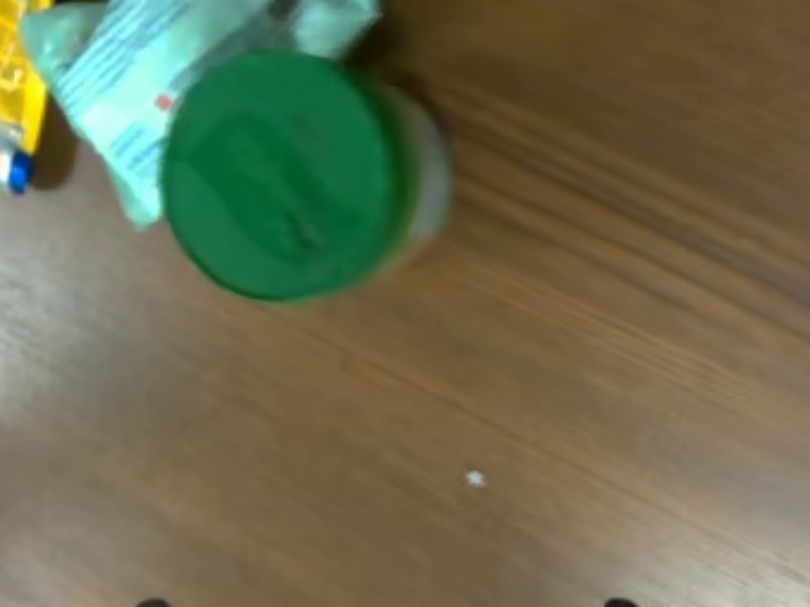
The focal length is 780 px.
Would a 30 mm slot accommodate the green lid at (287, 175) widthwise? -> No.
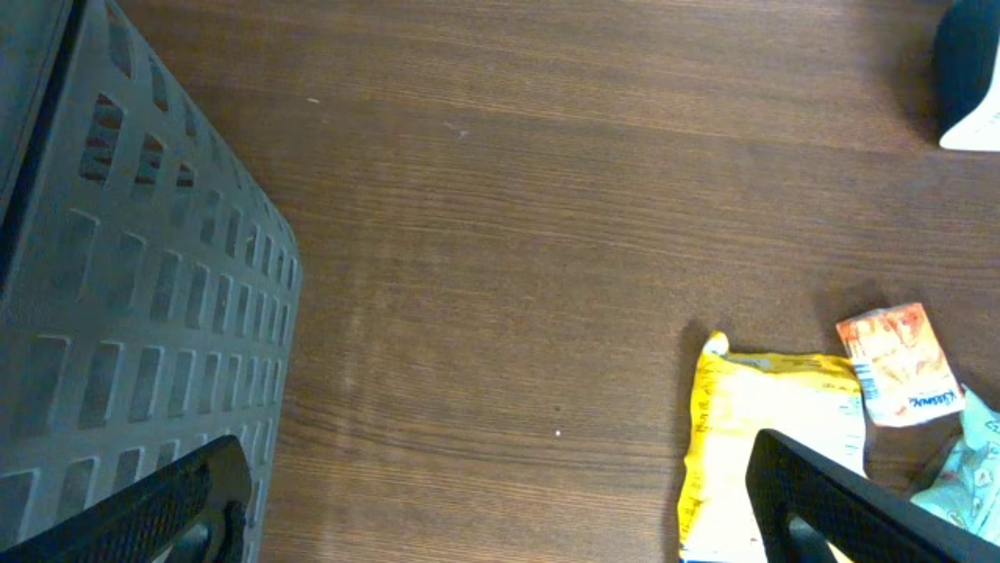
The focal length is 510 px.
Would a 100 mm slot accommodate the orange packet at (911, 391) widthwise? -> Yes.
